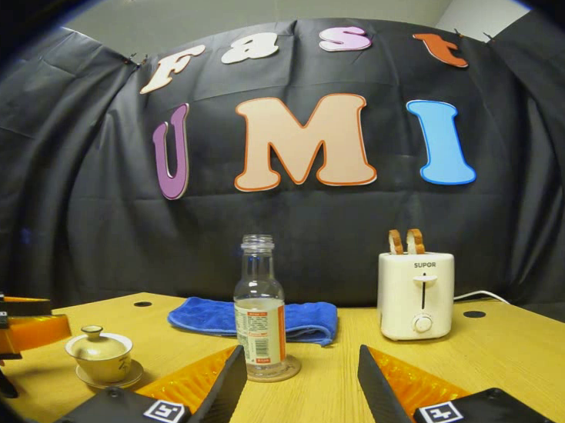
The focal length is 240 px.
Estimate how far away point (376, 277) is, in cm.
59.0
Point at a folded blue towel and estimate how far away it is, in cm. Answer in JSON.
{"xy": [216, 318], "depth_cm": 43.0}
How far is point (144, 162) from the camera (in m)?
0.70
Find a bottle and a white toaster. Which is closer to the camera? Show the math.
Bottle: pixel (261, 315), depth ≈ 26.1 cm
White toaster: pixel (416, 295), depth ≈ 34.7 cm
Depths: 26.1 < 34.7
Closer: bottle
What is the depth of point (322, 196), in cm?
59.5
